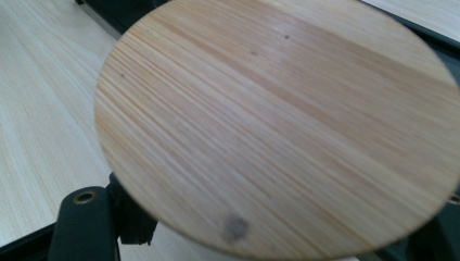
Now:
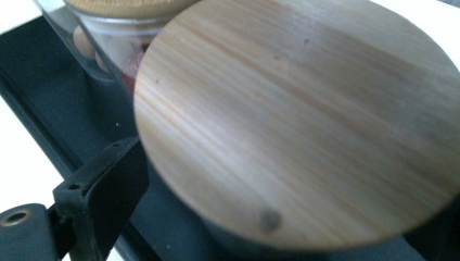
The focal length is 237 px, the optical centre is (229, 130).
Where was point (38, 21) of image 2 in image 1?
out of view
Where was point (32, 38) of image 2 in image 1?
out of view
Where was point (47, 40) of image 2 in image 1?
out of view
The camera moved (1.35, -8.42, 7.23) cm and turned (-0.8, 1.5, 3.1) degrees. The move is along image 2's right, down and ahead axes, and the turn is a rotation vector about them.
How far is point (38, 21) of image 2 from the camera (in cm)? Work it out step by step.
Match in image 1: out of view, so can't triangulate
Estimated depth ≈ 20.2 cm
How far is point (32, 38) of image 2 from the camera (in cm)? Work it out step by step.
Match in image 1: out of view, so can't triangulate
Estimated depth ≈ 19.1 cm
